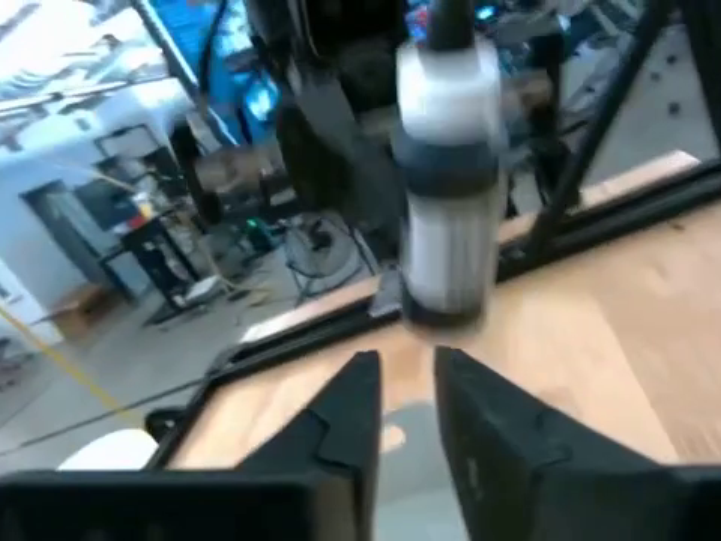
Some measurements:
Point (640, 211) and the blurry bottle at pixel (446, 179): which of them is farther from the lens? point (640, 211)
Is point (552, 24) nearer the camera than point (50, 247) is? yep
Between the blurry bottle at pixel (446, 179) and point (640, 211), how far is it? approx. 50.7 cm
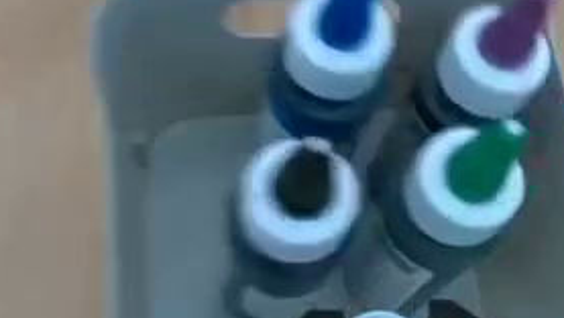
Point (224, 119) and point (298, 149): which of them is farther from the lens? point (224, 119)
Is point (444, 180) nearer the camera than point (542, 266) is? yep
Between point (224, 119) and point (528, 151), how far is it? approx. 11.7 cm
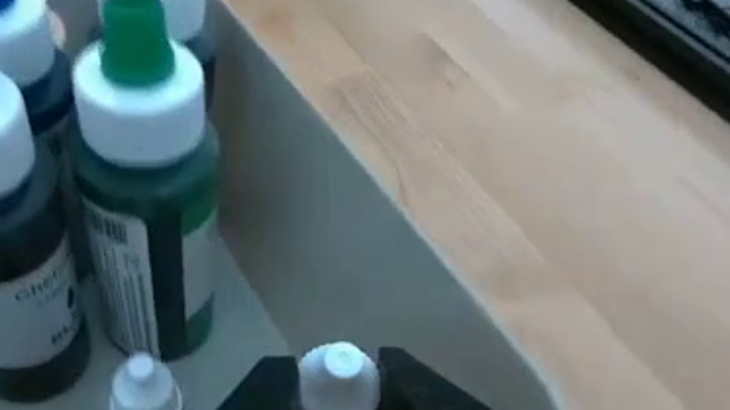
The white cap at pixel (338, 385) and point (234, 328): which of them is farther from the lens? point (234, 328)
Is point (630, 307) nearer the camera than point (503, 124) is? yep
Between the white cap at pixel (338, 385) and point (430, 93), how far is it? approx. 24.5 cm
